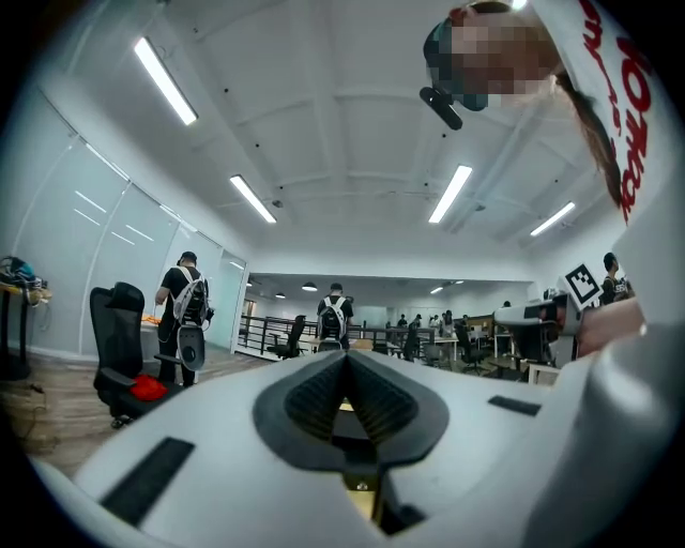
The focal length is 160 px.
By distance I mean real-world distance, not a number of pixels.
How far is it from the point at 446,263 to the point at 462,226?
98.7 cm

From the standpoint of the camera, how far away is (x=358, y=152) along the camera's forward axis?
2.29 metres

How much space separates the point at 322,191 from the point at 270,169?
1109mm

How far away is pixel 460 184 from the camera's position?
165.1cm

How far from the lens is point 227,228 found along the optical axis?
117.43 inches

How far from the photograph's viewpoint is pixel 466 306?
15.587 ft

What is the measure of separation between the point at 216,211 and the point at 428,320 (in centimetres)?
614.9

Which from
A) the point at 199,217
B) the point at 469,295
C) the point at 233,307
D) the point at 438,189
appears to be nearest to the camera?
the point at 199,217

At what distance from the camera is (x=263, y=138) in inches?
77.73

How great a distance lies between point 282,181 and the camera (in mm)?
2850

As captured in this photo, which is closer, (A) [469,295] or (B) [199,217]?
(B) [199,217]

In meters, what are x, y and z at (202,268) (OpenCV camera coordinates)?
(-2.571, -0.092, 2.438)

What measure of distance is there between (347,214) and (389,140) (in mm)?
1908

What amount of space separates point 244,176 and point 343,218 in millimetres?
2366

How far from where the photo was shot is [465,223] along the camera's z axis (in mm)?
3133

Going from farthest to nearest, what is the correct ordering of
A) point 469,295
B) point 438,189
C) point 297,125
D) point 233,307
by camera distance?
1. point 469,295
2. point 233,307
3. point 438,189
4. point 297,125

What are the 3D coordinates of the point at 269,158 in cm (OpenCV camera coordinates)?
(-128.2, -200.9, 234.9)

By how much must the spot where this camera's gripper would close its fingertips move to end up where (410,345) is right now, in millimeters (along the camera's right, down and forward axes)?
(1175, 1201, 2437)

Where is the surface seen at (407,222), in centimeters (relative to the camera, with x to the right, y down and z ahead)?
(160.5, -126.3, 373.6)

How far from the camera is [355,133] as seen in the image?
196.9cm

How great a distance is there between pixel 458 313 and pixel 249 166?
6.89m

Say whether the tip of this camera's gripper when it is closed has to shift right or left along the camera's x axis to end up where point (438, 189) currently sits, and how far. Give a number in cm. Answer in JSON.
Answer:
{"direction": "right", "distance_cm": 188.3}

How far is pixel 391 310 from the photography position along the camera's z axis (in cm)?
472.2

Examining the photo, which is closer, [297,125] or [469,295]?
[297,125]

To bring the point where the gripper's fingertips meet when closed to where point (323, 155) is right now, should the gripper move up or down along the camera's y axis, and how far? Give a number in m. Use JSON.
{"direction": "up", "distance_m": 2.036}

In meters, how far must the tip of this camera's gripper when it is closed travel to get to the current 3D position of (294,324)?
2.99
